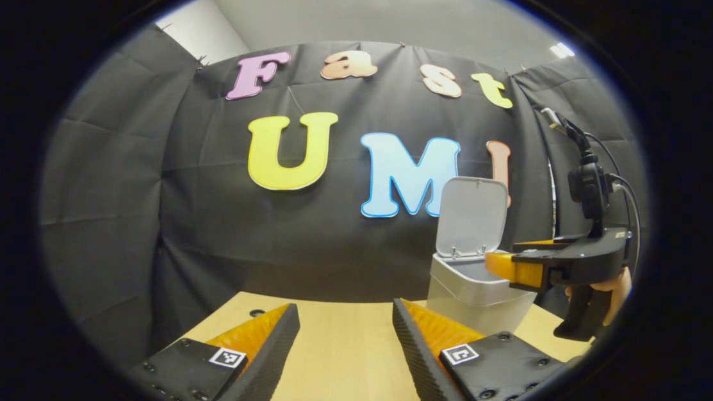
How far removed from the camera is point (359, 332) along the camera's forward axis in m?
0.49

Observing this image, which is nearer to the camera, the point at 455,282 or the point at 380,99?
the point at 455,282

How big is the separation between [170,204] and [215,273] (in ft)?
1.37

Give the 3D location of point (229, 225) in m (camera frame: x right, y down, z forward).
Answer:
(-0.475, 0.101, 0.654)

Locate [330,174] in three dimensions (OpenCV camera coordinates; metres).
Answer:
(-0.088, -0.101, 0.687)

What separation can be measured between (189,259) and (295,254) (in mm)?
512

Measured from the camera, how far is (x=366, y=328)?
51.2 centimetres

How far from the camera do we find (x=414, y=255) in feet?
2.25

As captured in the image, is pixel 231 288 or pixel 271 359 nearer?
pixel 271 359

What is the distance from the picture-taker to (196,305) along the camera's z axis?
2.019 ft

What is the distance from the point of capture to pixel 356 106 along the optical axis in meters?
0.71

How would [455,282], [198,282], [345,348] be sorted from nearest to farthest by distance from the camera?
[455,282], [345,348], [198,282]

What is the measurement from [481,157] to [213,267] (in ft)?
4.01

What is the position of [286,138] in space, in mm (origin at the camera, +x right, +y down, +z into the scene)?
(-251, -265, 691)

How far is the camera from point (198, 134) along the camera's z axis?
668 millimetres

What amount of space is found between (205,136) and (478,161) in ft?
3.78

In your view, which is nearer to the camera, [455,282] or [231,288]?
[455,282]

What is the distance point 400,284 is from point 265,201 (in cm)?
59.6

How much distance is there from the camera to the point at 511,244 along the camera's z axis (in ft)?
2.35

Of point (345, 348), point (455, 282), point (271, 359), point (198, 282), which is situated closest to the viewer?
point (271, 359)

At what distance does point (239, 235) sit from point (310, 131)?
1.651 ft

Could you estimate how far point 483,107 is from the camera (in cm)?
74.8

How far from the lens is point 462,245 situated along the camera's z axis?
0.47m
